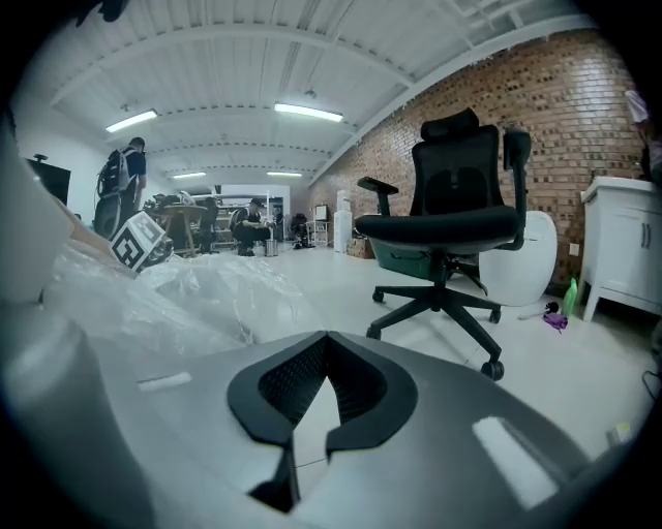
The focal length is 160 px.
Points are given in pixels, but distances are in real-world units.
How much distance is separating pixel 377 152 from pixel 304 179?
4058 mm

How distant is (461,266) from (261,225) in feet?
9.580

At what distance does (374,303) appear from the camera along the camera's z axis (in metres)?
0.857

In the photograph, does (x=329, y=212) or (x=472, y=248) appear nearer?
(x=472, y=248)

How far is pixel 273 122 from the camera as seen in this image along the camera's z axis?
2674mm

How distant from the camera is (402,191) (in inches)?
80.95

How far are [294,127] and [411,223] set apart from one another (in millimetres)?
4049

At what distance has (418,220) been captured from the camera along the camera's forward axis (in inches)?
14.38

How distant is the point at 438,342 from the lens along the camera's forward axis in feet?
1.552

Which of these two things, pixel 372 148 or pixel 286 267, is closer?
pixel 286 267

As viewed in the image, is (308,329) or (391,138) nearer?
(308,329)

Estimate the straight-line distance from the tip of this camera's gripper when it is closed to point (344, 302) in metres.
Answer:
0.800

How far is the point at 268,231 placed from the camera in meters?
2.922

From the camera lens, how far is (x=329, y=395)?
319mm

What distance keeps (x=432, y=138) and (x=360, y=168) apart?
2529 millimetres

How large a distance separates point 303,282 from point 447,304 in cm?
99.7

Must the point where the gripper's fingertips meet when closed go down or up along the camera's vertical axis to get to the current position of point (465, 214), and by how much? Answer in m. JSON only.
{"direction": "up", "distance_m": 0.155}

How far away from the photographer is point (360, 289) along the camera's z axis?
108.0 centimetres

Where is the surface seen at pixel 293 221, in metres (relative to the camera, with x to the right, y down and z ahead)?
(-1.262, -1.324, 5.281)

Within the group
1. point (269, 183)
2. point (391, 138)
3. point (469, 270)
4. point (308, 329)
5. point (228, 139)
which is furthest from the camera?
point (269, 183)

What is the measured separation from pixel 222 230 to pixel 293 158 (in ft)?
11.140

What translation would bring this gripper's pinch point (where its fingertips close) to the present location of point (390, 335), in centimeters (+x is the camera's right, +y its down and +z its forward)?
(24.7, 24.6, 45.0)

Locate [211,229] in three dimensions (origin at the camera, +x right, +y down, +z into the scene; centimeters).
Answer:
(-224.2, -56.4, 253.2)

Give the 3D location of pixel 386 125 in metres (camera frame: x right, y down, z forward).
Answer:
(0.972, -2.294, 2.091)

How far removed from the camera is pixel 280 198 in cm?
564.5

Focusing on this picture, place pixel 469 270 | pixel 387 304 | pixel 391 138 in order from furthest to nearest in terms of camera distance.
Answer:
pixel 391 138 > pixel 469 270 > pixel 387 304

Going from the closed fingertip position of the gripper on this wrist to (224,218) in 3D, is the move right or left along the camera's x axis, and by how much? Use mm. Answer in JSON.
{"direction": "left", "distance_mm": 3570}
